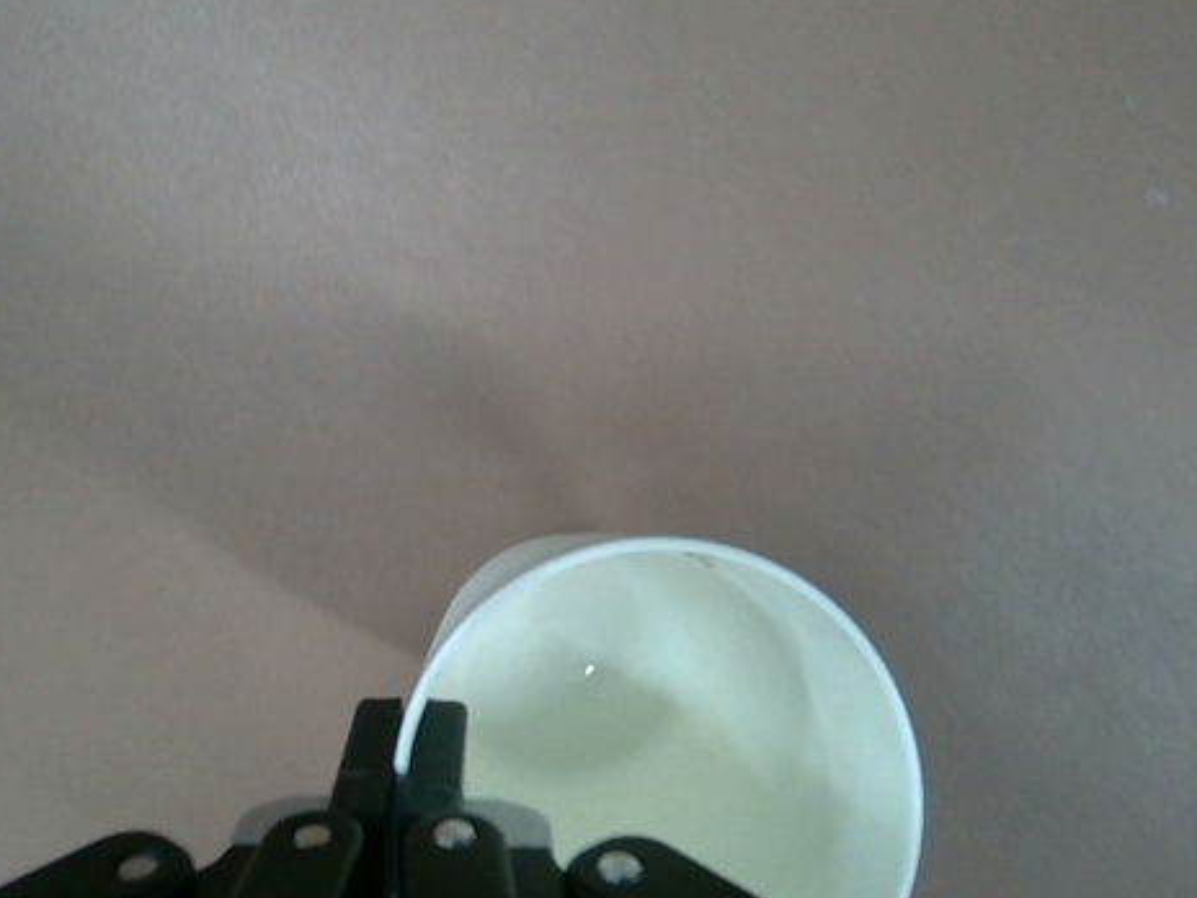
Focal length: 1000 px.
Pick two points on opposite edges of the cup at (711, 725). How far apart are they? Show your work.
Real size ≈ 7.5 cm
Edge pixels: (436, 637), (922, 792)
Size in pixels = √((922 - 436)² + (792 - 637)²) = 510 px
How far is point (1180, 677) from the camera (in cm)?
23.8
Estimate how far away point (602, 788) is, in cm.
20.8
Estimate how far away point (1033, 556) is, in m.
0.238
